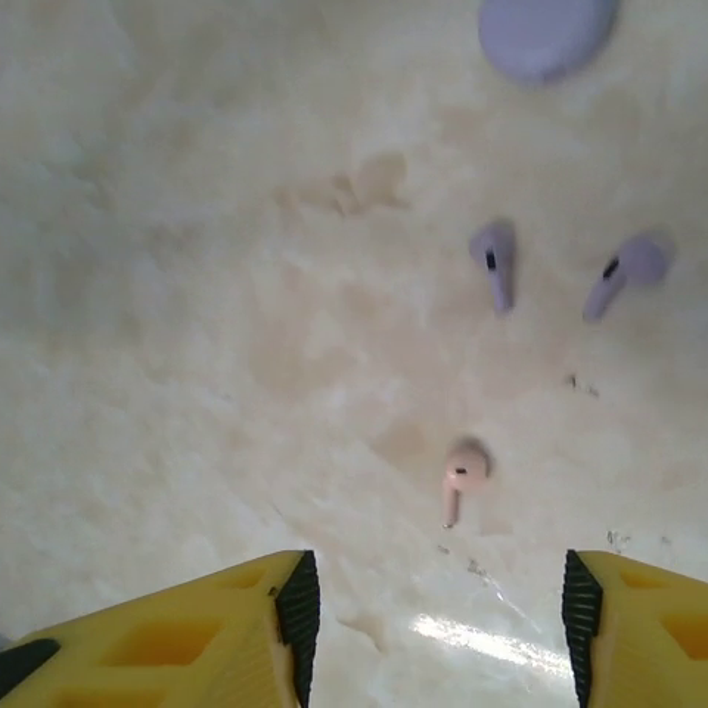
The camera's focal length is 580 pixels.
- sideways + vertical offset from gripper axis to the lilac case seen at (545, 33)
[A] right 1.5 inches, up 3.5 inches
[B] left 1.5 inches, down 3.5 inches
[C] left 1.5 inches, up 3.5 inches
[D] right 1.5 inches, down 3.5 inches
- A
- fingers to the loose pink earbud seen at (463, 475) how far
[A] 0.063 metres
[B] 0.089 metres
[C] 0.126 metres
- C
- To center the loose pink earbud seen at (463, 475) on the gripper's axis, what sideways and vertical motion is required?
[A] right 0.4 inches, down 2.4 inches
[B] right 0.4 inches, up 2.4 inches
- A
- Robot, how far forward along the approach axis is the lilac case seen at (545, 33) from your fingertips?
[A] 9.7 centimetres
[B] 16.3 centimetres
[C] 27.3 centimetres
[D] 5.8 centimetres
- B
